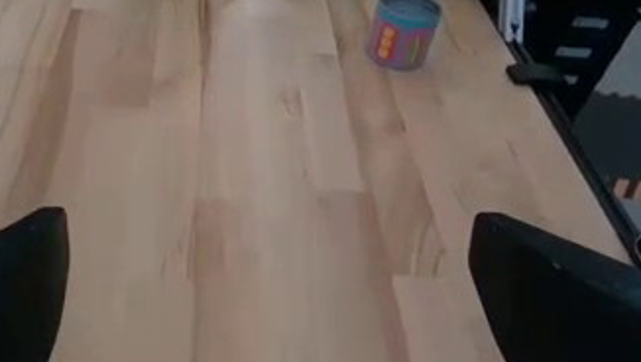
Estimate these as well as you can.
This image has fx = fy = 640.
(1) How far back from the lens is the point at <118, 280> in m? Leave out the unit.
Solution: 0.412
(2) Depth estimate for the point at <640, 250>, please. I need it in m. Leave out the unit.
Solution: 0.524
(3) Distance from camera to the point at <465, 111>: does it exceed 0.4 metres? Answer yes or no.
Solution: yes
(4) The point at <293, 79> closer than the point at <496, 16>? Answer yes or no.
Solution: yes
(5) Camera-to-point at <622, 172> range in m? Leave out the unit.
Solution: 2.213
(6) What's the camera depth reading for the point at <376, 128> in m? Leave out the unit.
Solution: 0.583
